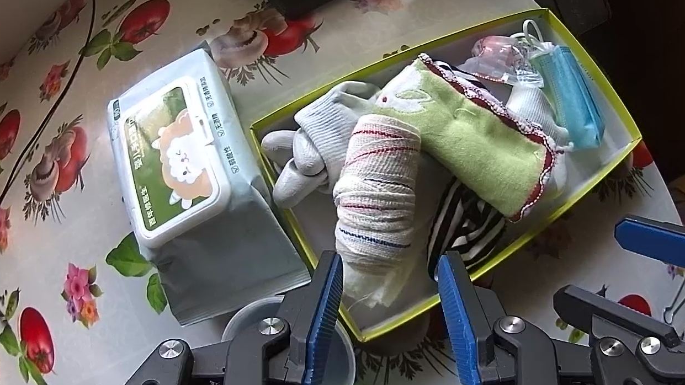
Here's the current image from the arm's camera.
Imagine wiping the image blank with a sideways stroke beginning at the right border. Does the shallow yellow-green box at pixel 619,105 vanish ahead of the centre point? yes
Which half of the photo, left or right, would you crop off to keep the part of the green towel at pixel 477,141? left
